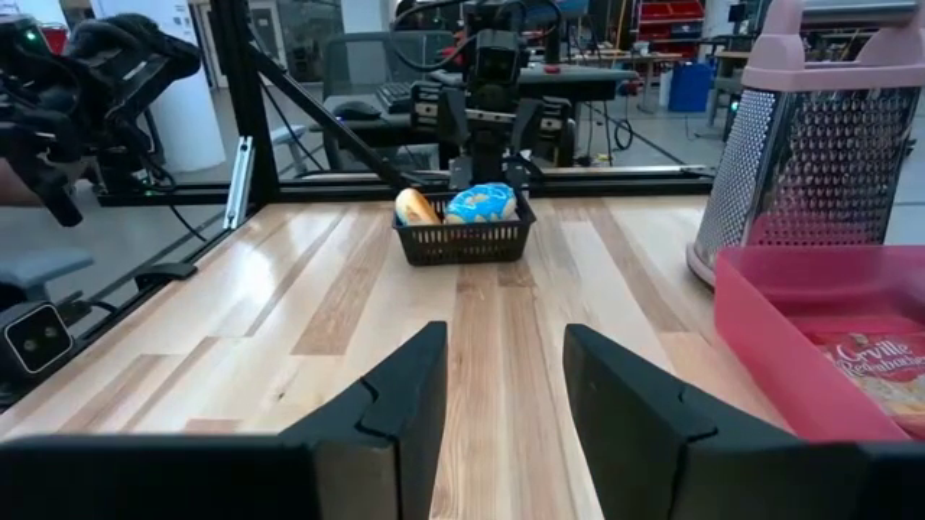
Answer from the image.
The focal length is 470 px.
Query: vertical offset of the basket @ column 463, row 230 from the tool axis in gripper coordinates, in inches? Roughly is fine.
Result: down 4 inches
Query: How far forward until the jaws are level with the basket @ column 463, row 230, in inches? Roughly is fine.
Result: 15 inches
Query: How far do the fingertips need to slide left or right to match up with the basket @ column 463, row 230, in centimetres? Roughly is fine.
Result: left 1 centimetre
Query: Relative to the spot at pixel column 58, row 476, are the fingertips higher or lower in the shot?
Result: higher
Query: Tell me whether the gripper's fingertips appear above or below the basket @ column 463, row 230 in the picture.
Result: below
